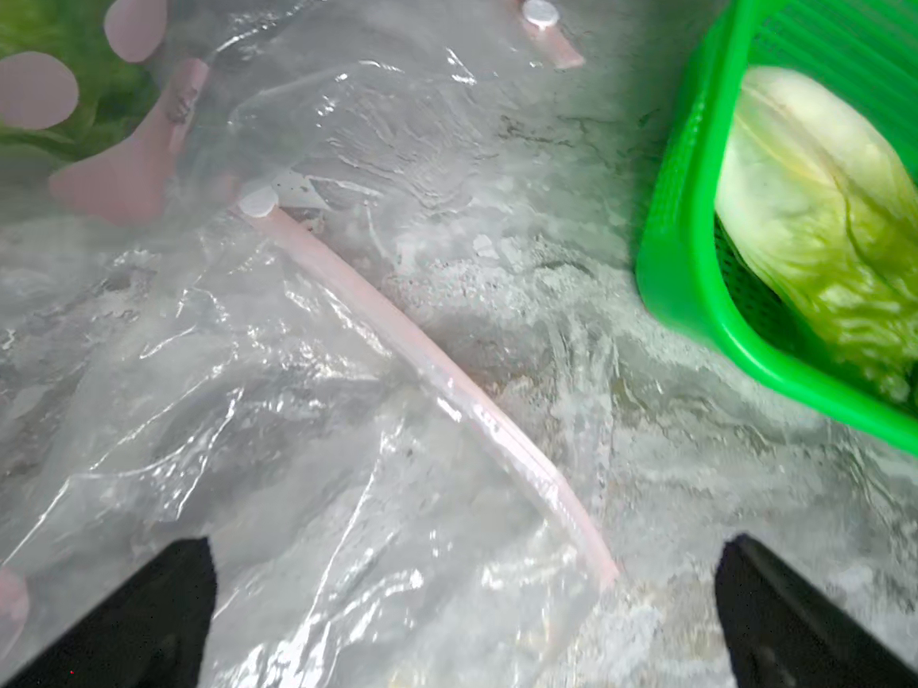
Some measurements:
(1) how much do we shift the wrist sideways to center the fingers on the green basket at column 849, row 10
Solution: Something like 24.5 centimeters right.
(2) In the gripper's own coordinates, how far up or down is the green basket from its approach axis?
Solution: Moving 7.3 centimeters up aligns it.
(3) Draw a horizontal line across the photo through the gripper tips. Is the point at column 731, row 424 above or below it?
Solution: In the photo, the point at column 731, row 424 is above the gripper tips.
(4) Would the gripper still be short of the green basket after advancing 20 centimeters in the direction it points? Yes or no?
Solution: Yes.
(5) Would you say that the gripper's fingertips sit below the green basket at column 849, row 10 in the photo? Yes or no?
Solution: Yes.
